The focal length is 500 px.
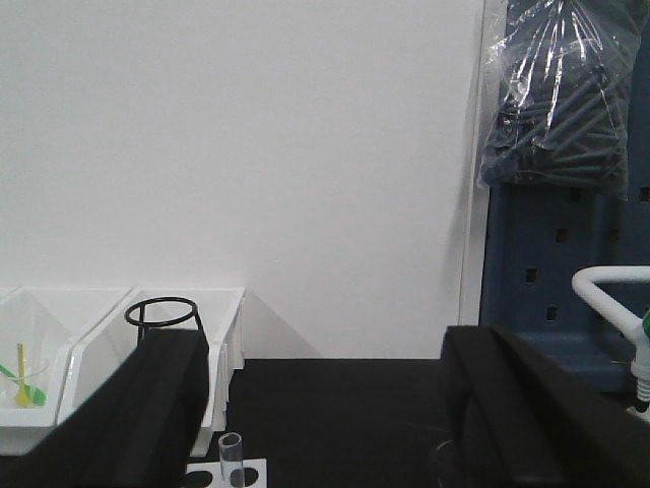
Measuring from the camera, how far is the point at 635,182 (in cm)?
67.8

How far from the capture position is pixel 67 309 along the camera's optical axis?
727mm

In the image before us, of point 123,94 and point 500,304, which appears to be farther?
point 500,304

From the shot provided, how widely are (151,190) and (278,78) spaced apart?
9.26 inches

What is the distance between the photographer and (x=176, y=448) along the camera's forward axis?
8.8 centimetres

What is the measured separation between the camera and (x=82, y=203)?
70.5 cm

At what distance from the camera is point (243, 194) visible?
0.706 metres

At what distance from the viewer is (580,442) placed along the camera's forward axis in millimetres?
72

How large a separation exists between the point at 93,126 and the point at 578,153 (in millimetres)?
624

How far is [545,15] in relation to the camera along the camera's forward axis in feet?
2.025

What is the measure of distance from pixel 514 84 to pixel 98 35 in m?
0.531

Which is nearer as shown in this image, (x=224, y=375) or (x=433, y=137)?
(x=224, y=375)

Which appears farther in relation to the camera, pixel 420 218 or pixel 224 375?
pixel 420 218

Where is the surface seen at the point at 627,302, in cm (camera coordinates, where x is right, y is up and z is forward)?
(43.2, -10.5, 72.3)

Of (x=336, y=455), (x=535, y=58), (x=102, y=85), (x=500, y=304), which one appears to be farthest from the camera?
(x=500, y=304)

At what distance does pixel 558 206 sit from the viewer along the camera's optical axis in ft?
2.250

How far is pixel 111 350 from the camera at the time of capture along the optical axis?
618mm

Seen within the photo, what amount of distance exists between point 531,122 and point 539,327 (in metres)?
0.307

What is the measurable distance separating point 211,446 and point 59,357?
0.192 m

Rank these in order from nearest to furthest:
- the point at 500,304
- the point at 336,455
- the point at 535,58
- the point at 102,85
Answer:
the point at 336,455 → the point at 535,58 → the point at 102,85 → the point at 500,304

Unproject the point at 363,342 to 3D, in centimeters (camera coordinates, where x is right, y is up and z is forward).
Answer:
(5.7, -17.3, 76.3)

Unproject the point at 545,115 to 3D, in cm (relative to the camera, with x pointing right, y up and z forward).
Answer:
(26.3, 13.6, 60.1)
